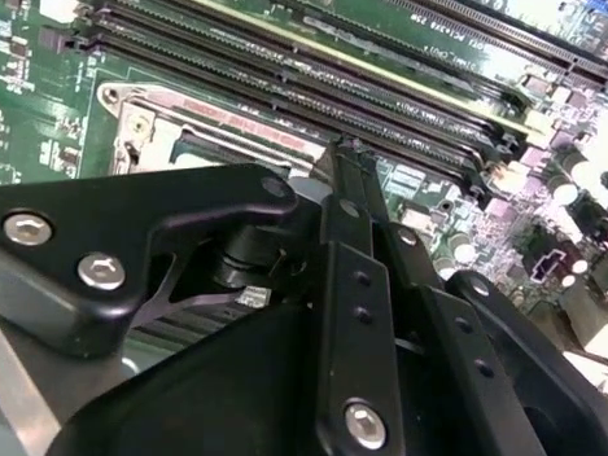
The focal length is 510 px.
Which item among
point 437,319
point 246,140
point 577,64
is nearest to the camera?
point 437,319

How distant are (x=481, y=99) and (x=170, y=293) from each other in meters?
0.114

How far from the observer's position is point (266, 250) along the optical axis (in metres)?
0.110

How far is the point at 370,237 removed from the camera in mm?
114

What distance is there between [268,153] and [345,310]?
0.107 meters

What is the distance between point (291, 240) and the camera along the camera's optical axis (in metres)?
0.112

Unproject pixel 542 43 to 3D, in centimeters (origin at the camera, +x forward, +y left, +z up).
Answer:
(14.9, -7.1, 5.5)

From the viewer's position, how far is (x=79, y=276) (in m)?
0.070

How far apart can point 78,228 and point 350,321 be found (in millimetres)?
44

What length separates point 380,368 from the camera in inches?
2.93

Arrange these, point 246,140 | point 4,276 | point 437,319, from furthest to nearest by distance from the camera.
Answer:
point 246,140
point 437,319
point 4,276

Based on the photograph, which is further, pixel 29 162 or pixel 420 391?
pixel 29 162

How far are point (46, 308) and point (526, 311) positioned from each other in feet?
0.648

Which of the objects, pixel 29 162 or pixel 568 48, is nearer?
pixel 568 48

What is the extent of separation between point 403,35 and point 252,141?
0.201 feet

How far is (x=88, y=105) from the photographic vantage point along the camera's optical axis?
0.177 meters

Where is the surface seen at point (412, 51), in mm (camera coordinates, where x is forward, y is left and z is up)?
(158, -34, 55)

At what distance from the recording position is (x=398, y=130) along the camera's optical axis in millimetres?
171

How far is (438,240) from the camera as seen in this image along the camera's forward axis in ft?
0.654

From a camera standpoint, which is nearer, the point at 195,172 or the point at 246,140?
the point at 195,172

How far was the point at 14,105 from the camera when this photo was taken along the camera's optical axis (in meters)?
0.178

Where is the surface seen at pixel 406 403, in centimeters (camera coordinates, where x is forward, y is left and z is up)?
(8.1, -1.6, -2.7)
